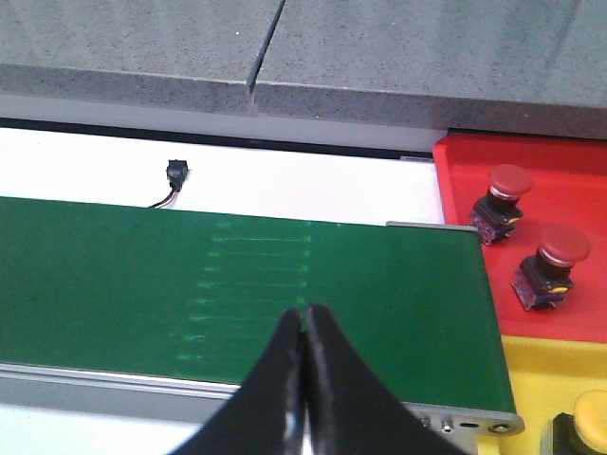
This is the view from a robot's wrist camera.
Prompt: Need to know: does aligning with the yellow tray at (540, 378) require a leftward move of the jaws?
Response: no

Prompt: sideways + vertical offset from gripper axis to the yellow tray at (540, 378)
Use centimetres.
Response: Right 18.4 centimetres and down 17.9 centimetres.

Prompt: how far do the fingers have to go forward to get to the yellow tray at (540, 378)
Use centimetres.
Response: Roughly 20.7 centimetres.

